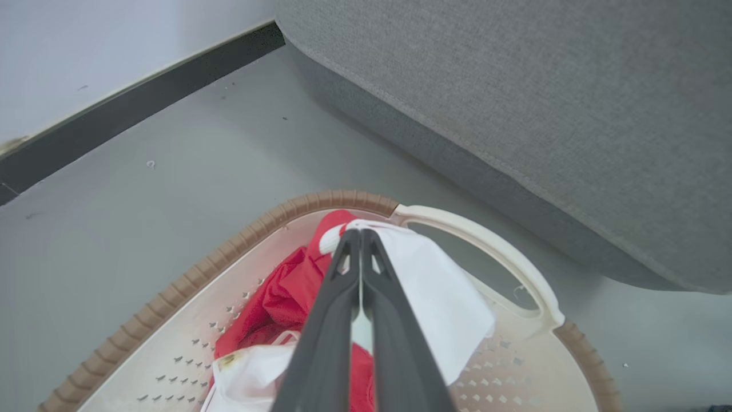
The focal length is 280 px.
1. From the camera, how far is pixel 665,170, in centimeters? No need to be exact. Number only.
16
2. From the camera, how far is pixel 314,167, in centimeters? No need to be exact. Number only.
38
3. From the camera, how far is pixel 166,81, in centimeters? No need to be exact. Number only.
36
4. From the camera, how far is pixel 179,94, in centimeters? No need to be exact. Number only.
39
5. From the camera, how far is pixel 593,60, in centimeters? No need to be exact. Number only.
15
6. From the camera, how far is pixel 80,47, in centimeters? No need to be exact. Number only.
26
